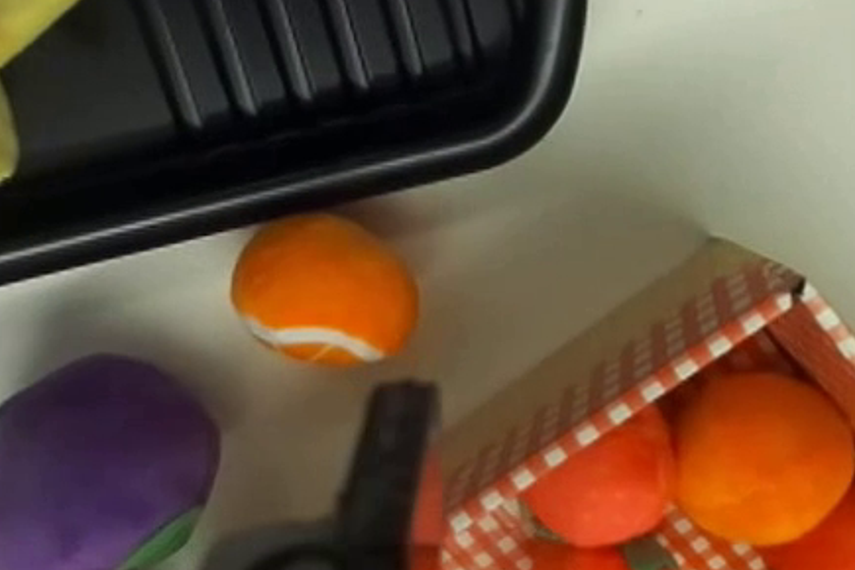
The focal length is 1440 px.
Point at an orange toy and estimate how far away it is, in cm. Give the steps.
Pixel: (765, 458)
Endpoints: (763, 547), (770, 372)
Apparent size = √((770 − 763)² + (547 − 372)²) = 175 px
True size ≈ 5.5 cm
Depth = focal length × true size / apparent size = 1440 × 5.5 / 175 = 45.3 cm
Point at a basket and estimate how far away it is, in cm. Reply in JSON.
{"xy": [637, 380], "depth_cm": 38.5}
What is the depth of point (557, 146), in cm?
45.4
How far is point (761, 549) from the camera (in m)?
0.489
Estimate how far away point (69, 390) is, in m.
0.434
